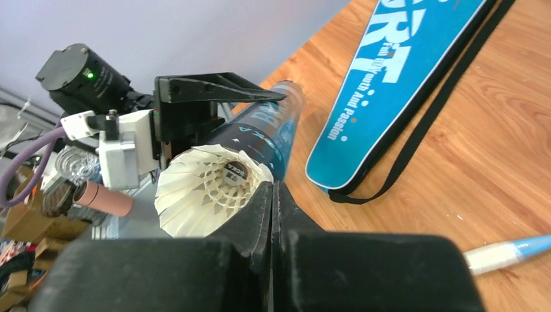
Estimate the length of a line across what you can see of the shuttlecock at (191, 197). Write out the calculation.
Actual size ≈ 6.2 cm
Endpoints: (160, 225), (243, 152)
Size in the image = √((243 − 160)² + (225 − 152)²) = 111 px
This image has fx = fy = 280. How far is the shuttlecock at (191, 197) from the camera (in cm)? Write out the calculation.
Depth = focal length × actual size ÷ size in the image = 280 × 6.2 ÷ 111 = 15.6 cm
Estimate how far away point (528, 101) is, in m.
0.374
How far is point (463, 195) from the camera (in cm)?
36.8
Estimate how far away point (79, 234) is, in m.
2.615
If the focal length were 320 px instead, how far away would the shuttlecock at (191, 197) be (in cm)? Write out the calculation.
Depth = focal length × actual size ÷ size in the image = 320 × 6.2 ÷ 111 = 17.9 cm
